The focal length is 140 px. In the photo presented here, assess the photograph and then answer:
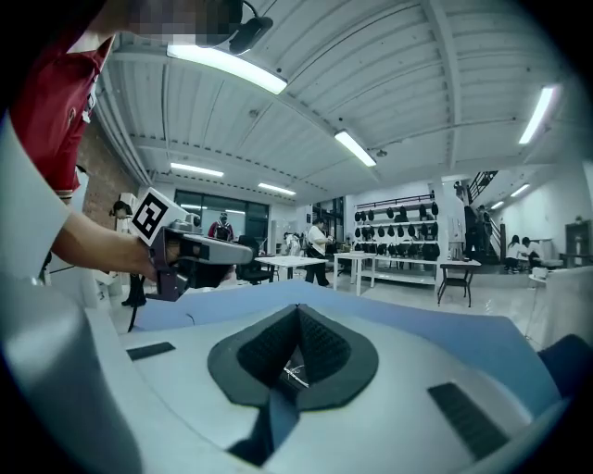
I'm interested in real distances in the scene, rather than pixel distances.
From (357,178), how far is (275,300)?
4.045 metres

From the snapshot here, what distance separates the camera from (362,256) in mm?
2341

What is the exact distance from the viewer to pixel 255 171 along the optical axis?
3.425m

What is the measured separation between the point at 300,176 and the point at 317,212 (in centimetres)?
146.4

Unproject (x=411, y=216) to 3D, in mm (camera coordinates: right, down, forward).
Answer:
(2439, -437, 2552)

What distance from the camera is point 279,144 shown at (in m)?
2.536

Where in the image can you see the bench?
(436, 324)

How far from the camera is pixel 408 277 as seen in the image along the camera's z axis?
2615mm

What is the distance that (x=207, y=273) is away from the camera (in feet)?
0.568

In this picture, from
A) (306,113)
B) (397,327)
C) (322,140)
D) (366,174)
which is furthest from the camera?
(366,174)

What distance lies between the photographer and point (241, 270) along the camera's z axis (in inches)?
91.32

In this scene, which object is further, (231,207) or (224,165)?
(231,207)

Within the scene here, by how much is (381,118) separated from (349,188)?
255.6 centimetres

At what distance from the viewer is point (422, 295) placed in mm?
1997

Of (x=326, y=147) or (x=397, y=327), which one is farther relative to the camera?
(x=326, y=147)

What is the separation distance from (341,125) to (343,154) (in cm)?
83.4

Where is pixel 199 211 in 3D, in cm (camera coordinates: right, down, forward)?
(-334.2, -82.5, 404.8)

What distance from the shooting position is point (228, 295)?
1.509 ft
